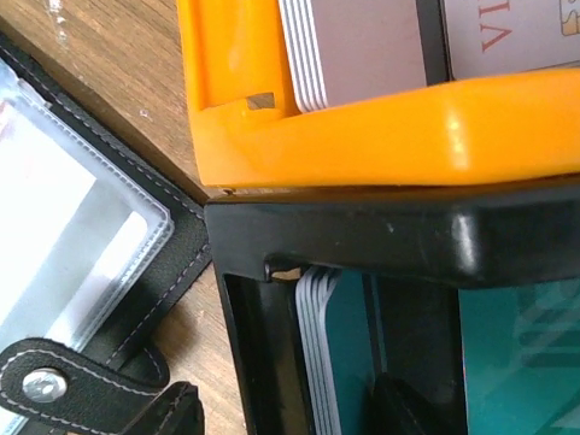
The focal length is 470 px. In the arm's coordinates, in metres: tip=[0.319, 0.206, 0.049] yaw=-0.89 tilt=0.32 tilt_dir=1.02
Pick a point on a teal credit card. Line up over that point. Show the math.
Teal credit card: at (567, 359)
Where the gripper would land: (288, 406)
Offset right in the picture ≈ 0.065 m
Offset up in the picture ≈ 0.001 m
Picture right, in the arm's axes = (cos(yaw), sin(yaw)) = (cos(-0.89), sin(-0.89)) = (0.629, -0.777)
Picture up, in the arm's axes = (-sin(yaw), cos(yaw)) = (0.777, 0.629)
Move = offset right * picture right + offset up * picture up = 0.065 * (0.629, -0.777) + 0.001 * (0.777, 0.629) = (0.042, -0.050) m
Goal = tip + move = (0.319, 0.206) + (0.042, -0.050) = (0.361, 0.156) m
Distance to move = sqrt(0.042^2 + (-0.050)^2) = 0.065 m
Lined up before the move (within 0.02 m)? 0.065 >= 0.02, so no
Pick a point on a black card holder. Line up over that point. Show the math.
Black card holder: at (181, 260)
Where the gripper would land: (288, 406)
Offset right in the picture ≈ -0.034 m
Offset up in the picture ≈ 0.023 m
Picture right, in the arm's axes = (cos(yaw), sin(yaw)) = (cos(-0.89), sin(-0.89)) = (0.629, -0.777)
Picture up, in the arm's axes = (-sin(yaw), cos(yaw)) = (0.777, 0.629)
Move = offset right * picture right + offset up * picture up = -0.034 * (0.629, -0.777) + 0.023 * (0.777, 0.629) = (-0.004, 0.041) m
Goal = tip + move = (0.319, 0.206) + (-0.004, 0.041) = (0.315, 0.247) m
Distance to move = sqrt((-0.004)^2 + 0.041^2) = 0.041 m
Lined up before the move (within 0.02 m)? 0.041 >= 0.02, so no
